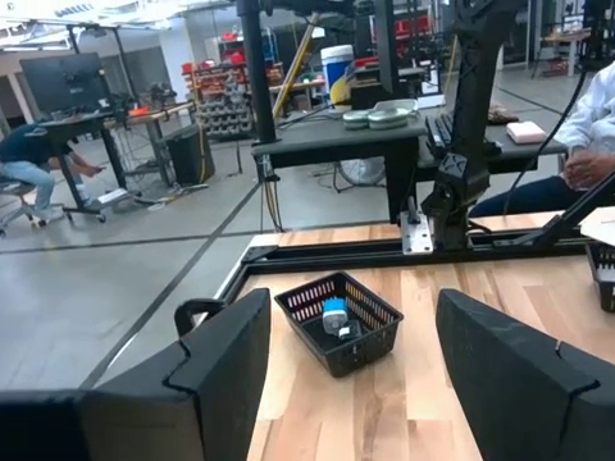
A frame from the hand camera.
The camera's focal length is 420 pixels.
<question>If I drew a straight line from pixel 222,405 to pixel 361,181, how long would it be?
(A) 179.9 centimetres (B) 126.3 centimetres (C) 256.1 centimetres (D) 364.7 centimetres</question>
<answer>(D)</answer>
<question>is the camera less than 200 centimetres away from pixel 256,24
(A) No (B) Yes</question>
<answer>(B)</answer>
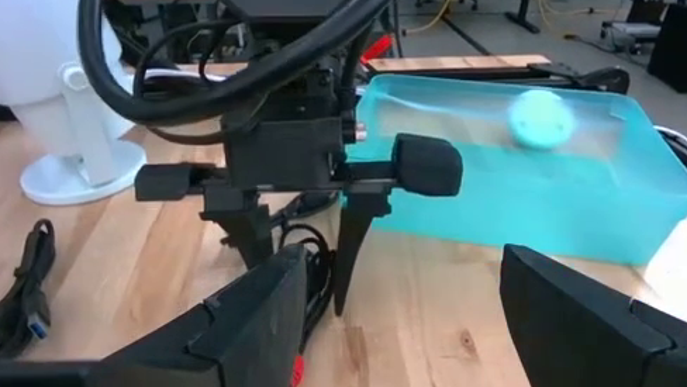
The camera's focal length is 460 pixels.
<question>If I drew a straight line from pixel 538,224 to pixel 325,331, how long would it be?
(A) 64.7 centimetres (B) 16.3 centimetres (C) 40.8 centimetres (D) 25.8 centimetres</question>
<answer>(B)</answer>
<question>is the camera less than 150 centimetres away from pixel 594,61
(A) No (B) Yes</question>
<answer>(A)</answer>
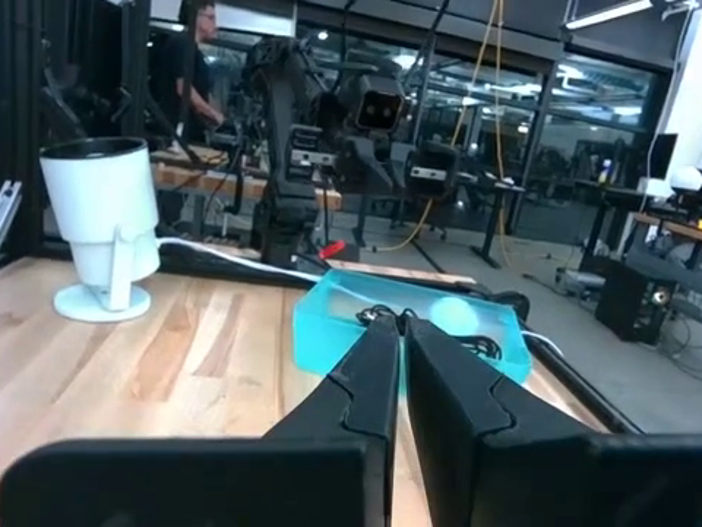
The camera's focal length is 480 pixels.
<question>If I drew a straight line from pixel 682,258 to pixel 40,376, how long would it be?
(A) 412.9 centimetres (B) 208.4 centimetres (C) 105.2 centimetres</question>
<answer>(A)</answer>
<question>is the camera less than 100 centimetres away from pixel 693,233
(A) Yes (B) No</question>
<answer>(B)</answer>
